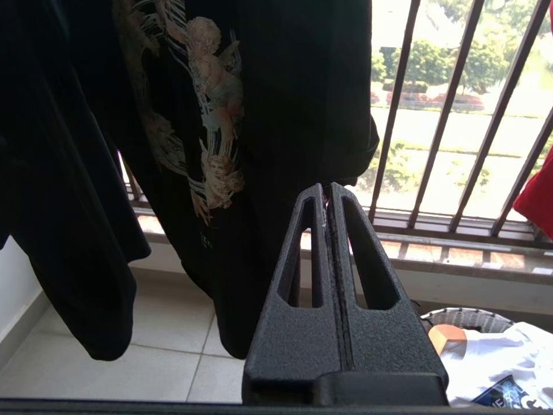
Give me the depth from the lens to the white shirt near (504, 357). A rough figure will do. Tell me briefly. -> Somewhere near 81 centimeters.
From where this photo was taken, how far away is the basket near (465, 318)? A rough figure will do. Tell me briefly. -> The basket near (465, 318) sits about 94 centimeters away.
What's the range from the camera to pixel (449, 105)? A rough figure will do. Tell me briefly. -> Somewhere near 97 centimeters.
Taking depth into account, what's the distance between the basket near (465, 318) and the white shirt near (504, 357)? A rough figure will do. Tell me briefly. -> Best guess: 14 centimeters.
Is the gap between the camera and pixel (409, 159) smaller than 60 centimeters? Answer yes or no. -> No
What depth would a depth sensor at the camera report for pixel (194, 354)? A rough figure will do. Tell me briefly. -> Approximately 127 centimeters.
